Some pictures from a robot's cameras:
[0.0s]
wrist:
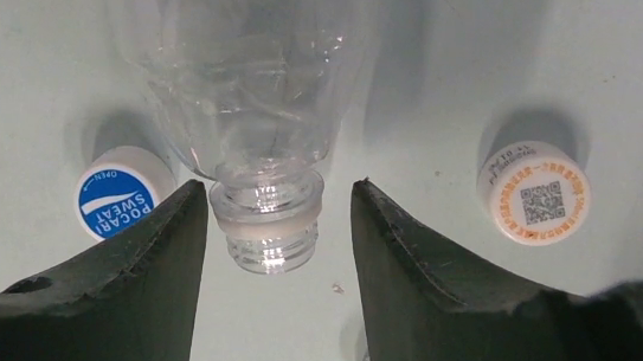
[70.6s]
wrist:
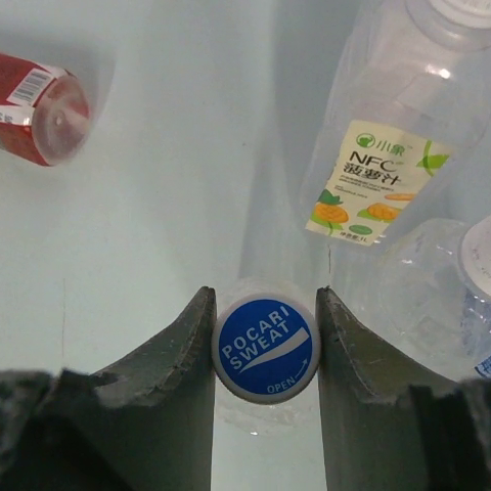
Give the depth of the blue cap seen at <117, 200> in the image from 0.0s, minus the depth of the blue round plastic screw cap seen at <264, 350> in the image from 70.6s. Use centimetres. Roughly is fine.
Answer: 5 centimetres.
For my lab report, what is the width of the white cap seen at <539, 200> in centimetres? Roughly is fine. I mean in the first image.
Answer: ~3 centimetres.
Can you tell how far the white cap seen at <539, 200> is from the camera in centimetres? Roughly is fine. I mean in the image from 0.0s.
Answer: ~15 centimetres.
